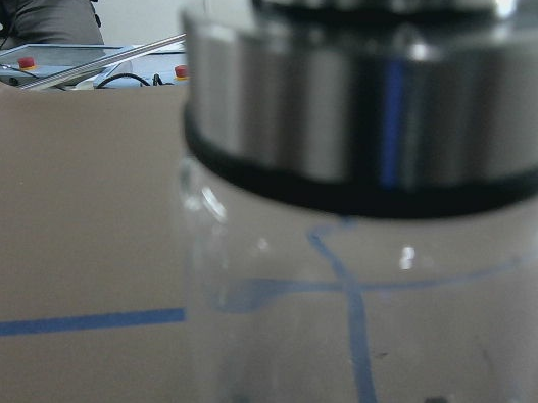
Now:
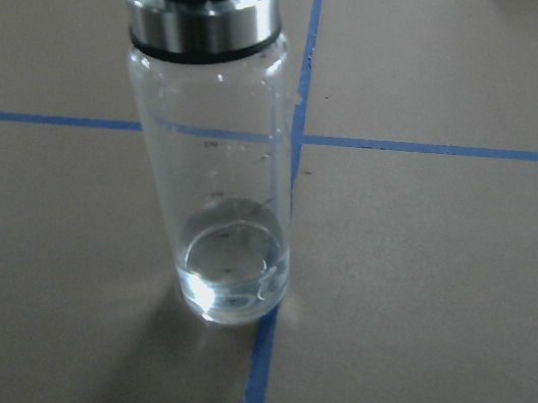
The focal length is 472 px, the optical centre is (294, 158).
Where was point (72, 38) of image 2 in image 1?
[12, 201]
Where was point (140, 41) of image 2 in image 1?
moved
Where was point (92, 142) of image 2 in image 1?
[52, 359]
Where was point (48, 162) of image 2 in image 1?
out of view
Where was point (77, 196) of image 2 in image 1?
out of view
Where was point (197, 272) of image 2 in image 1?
out of view
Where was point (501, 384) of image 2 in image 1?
out of view
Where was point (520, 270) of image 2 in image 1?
out of view
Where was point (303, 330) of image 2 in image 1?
out of view
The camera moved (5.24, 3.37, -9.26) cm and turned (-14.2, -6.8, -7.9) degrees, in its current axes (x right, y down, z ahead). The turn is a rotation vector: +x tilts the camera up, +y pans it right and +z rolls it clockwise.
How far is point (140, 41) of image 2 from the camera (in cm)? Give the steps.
Match in image 1: it moved, so can't triangulate
Depth ~ 14.9 cm
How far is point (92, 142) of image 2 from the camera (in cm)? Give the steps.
Match in image 1: (52, 359)
Lens distortion: small
Corrected for the turn = (52, 359) rotated by (14.2, 6.8, 7.9) degrees = (116, 198)
Disparity in y = 198 - 142 = 56 px
Pixels from centre = 198 - 158 = 40 px
Depth = (focal length * move down - pixels from centre * move ahead) / disparity = (472 * 3.37 - 40 * (-9.26)) / 56 = (1590.64 - (-370.4)) / 56 = 1961.04 / 56 = 35.0 cm
